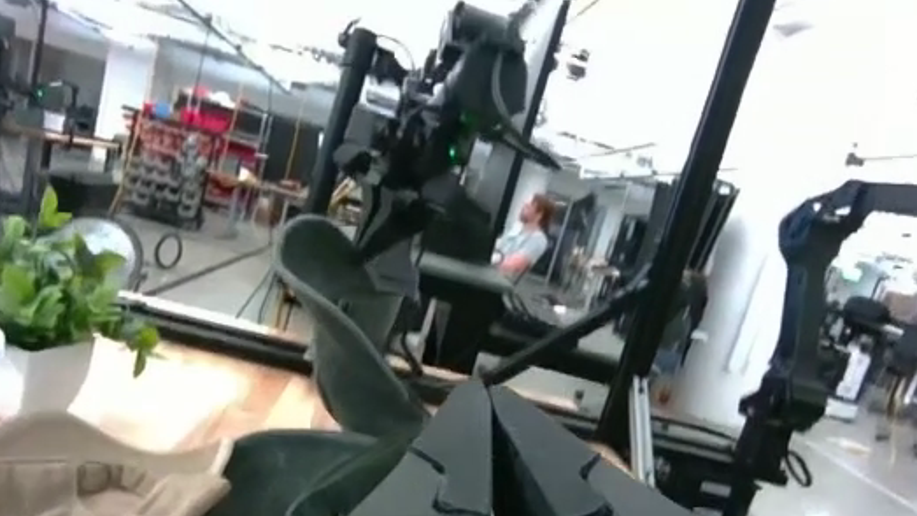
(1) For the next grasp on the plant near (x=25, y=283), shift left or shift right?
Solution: Should be left.
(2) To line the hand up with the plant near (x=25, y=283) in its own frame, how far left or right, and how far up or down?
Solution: Go 32 centimetres left and 7 centimetres down.
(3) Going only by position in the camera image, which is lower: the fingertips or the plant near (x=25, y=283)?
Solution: In the camera image, the fingertips appear lower than the plant near (x=25, y=283).
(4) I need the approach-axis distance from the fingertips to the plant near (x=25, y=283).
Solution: Still 30 centimetres.
